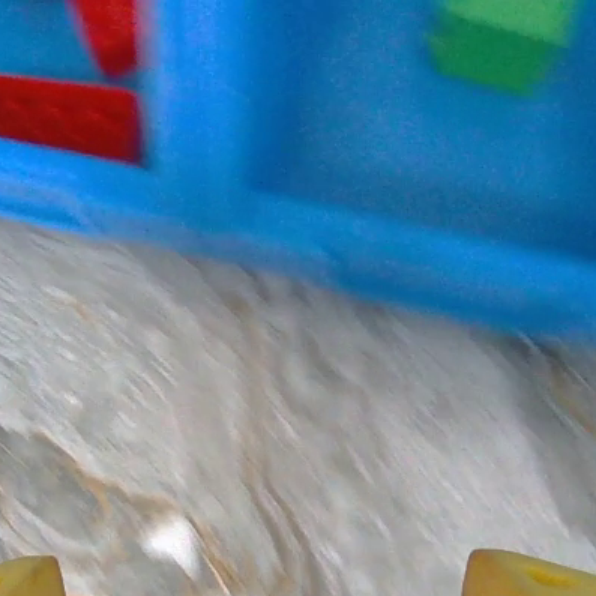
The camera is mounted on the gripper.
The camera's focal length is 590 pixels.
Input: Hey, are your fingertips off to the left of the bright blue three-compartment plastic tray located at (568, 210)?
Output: yes
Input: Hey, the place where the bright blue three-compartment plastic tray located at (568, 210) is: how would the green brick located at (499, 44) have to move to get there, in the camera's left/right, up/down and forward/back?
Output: 0.032m right, 0.056m down, 0.014m forward
